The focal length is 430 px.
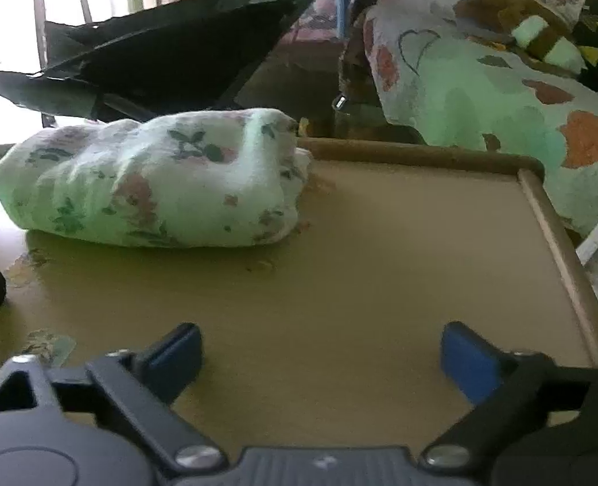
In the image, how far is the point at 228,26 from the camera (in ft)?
2.073

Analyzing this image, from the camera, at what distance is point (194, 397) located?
14.4cm

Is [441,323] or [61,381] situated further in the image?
[441,323]

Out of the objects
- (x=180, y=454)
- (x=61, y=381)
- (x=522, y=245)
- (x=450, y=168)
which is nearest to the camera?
(x=180, y=454)

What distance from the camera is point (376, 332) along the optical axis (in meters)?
0.165

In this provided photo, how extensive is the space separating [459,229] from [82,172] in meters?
0.196

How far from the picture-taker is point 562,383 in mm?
74

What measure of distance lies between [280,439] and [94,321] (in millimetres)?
98

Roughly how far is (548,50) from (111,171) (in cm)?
91.1

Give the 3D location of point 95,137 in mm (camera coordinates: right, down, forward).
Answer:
(-117, -59, 220)

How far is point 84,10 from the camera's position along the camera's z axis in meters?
1.455

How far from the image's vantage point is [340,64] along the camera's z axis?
111.7 cm

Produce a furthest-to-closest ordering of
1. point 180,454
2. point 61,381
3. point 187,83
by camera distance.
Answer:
1. point 187,83
2. point 61,381
3. point 180,454

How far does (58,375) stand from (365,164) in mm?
224

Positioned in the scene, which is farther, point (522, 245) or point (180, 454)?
point (522, 245)

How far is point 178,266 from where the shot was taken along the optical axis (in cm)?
19.9

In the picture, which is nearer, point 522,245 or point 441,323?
point 441,323

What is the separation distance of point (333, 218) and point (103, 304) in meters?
0.124

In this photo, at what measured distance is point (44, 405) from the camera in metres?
0.064

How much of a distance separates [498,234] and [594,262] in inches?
11.49

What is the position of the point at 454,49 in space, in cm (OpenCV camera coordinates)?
(30.1, -38.0, 73.6)

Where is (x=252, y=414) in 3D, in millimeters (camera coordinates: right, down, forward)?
(-16, 59, 139)

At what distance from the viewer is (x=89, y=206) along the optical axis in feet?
0.612
